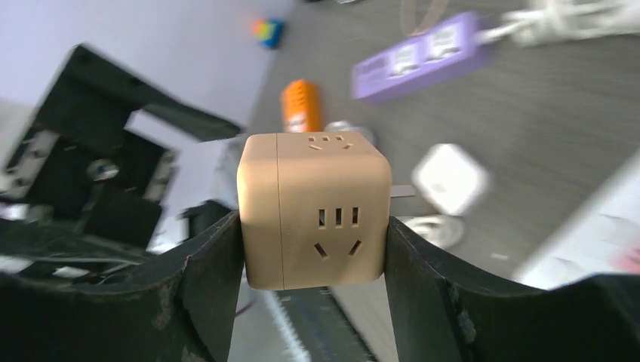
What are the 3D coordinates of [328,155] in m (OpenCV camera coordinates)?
(0.003, -0.010, 0.126)

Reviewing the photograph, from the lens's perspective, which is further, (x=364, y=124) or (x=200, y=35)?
(x=200, y=35)

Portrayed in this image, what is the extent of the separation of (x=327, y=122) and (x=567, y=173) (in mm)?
331

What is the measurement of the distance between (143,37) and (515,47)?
24.45 inches

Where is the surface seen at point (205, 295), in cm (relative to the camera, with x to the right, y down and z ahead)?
(-3.3, 3.3, 9.3)

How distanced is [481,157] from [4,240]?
14.47 inches

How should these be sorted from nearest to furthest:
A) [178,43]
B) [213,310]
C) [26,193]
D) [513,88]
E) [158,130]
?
[213,310] < [26,193] < [513,88] < [178,43] < [158,130]

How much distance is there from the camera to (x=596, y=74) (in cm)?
25.4

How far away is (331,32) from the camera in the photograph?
1.773 feet

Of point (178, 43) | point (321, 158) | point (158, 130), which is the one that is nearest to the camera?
point (321, 158)

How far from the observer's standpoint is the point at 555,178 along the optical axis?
26.7cm

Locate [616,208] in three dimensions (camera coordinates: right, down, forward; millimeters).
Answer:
(194, 17, 212)

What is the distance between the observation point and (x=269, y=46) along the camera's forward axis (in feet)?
2.19

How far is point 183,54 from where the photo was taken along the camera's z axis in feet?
2.17

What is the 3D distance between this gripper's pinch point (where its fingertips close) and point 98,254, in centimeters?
14.3

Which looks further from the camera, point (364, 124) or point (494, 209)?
point (364, 124)

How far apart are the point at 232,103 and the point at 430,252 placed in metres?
0.74

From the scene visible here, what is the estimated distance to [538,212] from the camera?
0.27 m

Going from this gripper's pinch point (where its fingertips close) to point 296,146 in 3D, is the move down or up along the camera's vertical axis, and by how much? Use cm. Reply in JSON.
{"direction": "up", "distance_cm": 3.2}

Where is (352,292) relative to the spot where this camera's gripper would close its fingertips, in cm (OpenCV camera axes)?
(4.4, 12.9, 28.2)

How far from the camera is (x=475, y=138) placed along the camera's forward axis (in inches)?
12.78

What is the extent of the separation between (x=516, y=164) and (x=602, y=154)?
60 millimetres

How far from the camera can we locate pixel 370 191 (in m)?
0.12

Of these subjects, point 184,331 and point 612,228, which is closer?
point 184,331

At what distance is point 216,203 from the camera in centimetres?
55.1

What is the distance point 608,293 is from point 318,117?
50.8 cm

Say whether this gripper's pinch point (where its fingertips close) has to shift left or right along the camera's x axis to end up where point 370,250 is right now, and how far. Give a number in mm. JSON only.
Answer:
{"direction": "right", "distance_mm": 22}
